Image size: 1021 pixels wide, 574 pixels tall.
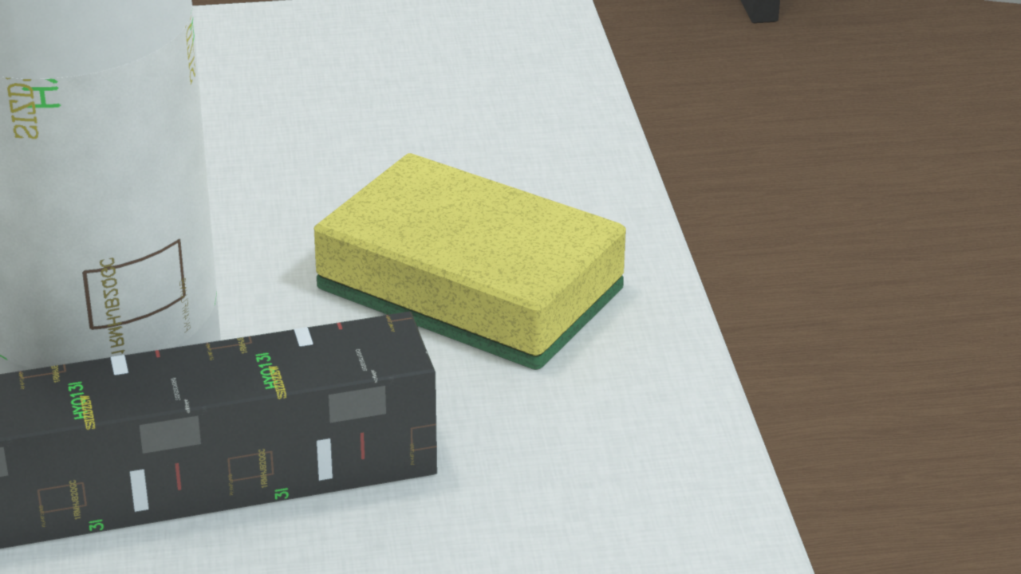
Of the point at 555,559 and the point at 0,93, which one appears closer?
the point at 0,93

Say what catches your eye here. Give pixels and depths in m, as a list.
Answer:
- sponge (471, 259): 0.806 m

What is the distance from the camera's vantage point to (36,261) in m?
0.704

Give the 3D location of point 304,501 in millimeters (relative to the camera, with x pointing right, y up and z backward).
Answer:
(-71, -74, -737)

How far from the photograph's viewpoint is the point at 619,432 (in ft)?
2.523

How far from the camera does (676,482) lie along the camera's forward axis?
29.38 inches

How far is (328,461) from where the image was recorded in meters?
0.731

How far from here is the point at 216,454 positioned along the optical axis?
71.7 cm

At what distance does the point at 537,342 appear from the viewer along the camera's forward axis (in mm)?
791

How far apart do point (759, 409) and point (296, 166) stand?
1.332 m

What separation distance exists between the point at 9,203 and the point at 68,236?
22mm

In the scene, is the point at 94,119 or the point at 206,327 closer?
the point at 94,119

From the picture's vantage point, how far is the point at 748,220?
2.484m

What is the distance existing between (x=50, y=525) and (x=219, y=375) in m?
0.076

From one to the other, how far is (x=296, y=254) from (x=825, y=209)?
5.603ft

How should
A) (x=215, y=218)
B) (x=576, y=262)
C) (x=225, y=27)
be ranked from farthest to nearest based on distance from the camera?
1. (x=225, y=27)
2. (x=215, y=218)
3. (x=576, y=262)

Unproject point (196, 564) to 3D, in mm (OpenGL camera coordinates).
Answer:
(-105, -92, -710)

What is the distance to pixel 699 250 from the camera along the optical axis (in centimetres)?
243.1
